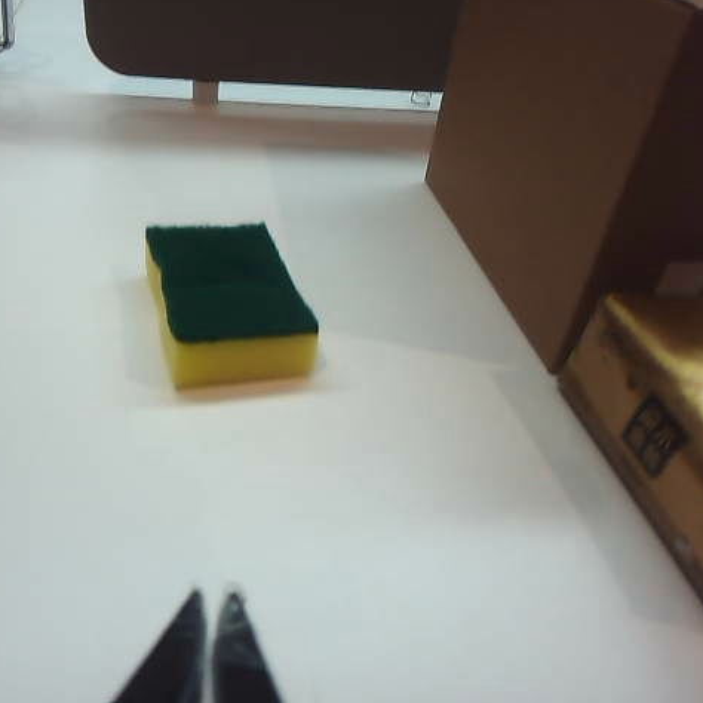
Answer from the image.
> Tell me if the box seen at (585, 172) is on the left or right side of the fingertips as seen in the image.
right
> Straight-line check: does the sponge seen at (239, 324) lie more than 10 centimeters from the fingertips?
yep
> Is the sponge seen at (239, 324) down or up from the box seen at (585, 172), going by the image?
down
